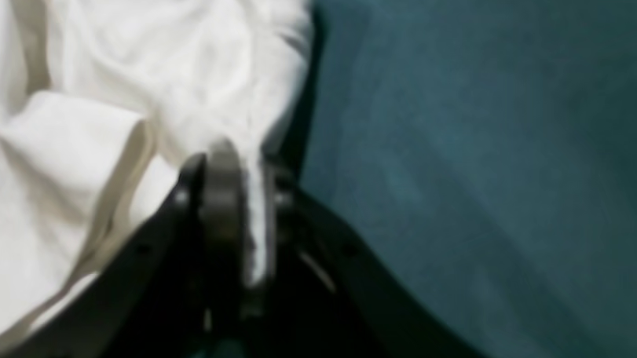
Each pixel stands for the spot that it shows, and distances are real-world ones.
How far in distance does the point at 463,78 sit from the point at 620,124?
0.04 meters

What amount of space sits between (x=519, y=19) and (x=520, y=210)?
0.05 meters

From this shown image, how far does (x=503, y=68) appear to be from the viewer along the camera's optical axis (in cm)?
12.1

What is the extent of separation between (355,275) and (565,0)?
92 mm

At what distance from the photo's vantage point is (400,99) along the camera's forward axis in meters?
0.13

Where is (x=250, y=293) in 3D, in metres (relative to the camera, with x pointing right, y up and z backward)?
(-0.015, -0.026, -0.096)

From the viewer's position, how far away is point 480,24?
12.6cm

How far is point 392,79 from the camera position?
0.432ft

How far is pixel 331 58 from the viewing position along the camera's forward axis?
0.14m

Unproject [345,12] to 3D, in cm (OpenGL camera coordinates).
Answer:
(0.8, 5.2, -14.3)

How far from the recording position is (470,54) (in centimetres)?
12.5

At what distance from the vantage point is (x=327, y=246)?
82 millimetres

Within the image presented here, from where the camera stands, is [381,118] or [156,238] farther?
[381,118]

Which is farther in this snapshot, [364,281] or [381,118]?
[381,118]

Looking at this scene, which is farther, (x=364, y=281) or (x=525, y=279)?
(x=525, y=279)

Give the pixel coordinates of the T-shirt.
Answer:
[59,158]

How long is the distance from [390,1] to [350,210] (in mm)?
65

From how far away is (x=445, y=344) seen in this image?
0.206 ft
